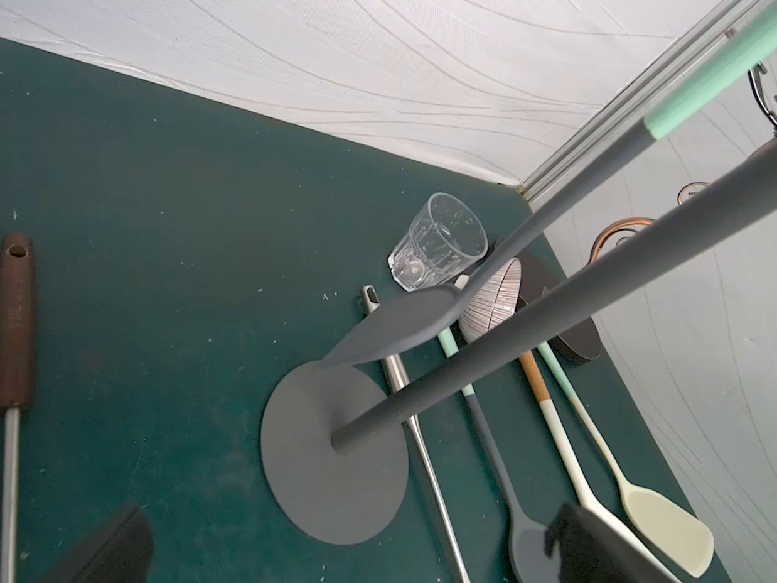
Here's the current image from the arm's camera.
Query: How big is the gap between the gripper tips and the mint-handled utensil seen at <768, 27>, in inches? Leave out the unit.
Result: 7.1
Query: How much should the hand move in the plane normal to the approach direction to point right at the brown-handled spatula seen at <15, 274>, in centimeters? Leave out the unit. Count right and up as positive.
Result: [-21.9, -2.6]
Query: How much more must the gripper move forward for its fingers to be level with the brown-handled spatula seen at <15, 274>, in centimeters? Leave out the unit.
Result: 18.6
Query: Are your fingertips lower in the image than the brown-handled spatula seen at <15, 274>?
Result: yes
